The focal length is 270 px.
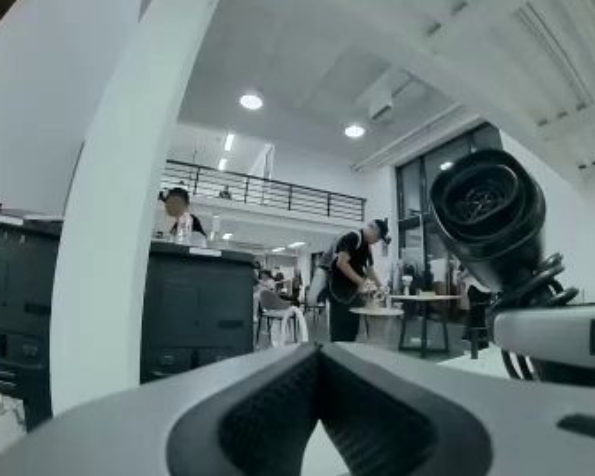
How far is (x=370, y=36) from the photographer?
1.302 meters

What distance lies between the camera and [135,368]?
70.6 cm

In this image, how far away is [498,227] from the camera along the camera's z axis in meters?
0.125

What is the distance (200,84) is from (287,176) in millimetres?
2969

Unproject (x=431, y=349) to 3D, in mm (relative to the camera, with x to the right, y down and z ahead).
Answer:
(1710, 1484, 3117)

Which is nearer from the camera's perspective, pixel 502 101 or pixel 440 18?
pixel 440 18

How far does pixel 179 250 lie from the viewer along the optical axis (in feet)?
3.362

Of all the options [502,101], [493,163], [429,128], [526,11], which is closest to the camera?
[493,163]

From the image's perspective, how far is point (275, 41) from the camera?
12.672 feet

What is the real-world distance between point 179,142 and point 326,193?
3889mm

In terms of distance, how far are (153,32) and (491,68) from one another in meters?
2.319

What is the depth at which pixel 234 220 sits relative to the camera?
6275 mm

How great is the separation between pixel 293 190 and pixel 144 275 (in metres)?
6.089

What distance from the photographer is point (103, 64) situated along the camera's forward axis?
5.917ft

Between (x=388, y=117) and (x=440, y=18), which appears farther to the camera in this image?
(x=388, y=117)

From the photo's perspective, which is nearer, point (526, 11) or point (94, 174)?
point (94, 174)

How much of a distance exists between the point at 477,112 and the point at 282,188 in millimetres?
5184

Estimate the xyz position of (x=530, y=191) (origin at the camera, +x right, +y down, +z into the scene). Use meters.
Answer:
(0.125, -0.023, 0.112)

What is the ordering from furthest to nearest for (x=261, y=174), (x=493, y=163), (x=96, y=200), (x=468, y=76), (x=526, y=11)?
(x=261, y=174)
(x=468, y=76)
(x=526, y=11)
(x=96, y=200)
(x=493, y=163)

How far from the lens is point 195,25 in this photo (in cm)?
77.2

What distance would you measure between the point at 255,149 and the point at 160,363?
20.970 feet

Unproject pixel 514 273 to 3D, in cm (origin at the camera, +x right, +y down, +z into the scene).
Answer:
(13.2, 2.4, 13.4)

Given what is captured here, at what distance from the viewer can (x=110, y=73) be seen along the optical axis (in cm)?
200.2
